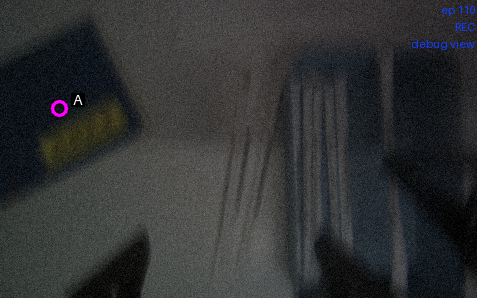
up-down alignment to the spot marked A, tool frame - 0.042 meters up
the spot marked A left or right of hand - Left
